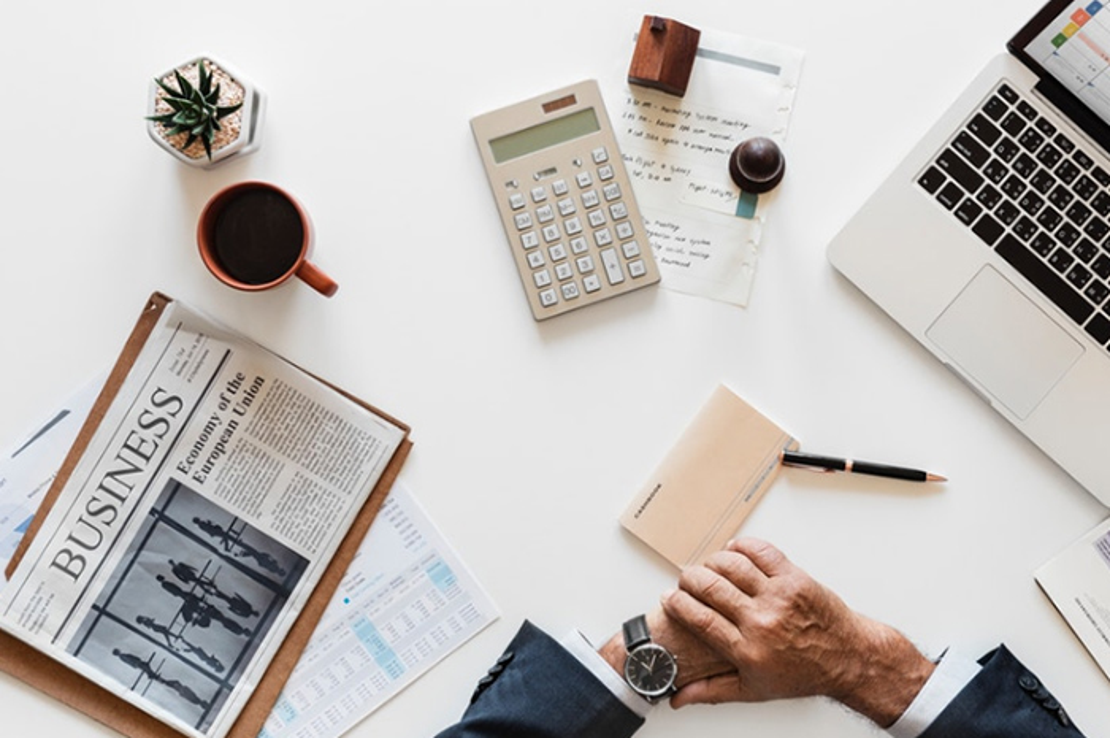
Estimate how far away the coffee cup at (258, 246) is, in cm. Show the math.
Opposite edges: (205, 204), (336, 293)
Physical size across the view ~ 15.3 cm
Size in the image = sqrt((336 - 205)**2 + (293 - 204)**2) = 158 px
Focal length ~ 930 px
Distance = focal length * physical size / size in the image = 930 * 15.3 / 158 = 90.1 cm
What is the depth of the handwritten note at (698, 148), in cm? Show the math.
Opposite edges: (719, 32), (662, 286)
Physical size across the view ~ 26.5 cm
Size in the image = sqrt((719 - 662)**2 + (286 - 32)**2) = 260 px
Distance = focal length * physical size / size in the image = 930 * 26.5 / 260 = 94.8 cm
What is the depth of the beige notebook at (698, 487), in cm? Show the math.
Opposite edges: (761, 413), (656, 553)
Physical size across the view ~ 18.0 cm
Size in the image = sqrt((761 - 656)**2 + (553 - 413)**2) = 175 px
Distance = focal length * physical size / size in the image = 930 * 18.0 / 175 = 95.7 cm
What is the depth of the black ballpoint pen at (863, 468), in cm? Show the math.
Opposite edges: (779, 457), (946, 480)
Physical size across the view ~ 17.3 cm
Size in the image = sqrt((946 - 779)**2 + (480 - 457)**2) = 169 px
Distance = focal length * physical size / size in the image = 930 * 17.3 / 169 = 95.2 cm
